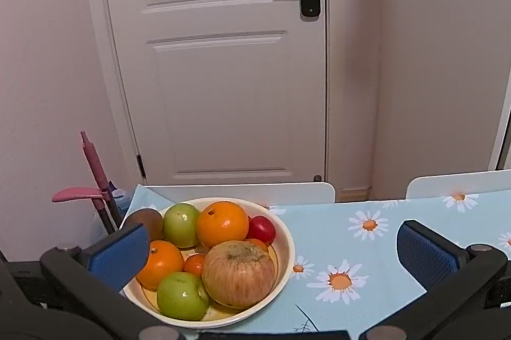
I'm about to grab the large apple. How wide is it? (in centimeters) 7.2
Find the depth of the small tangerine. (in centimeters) 39.0
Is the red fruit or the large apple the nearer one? large apple
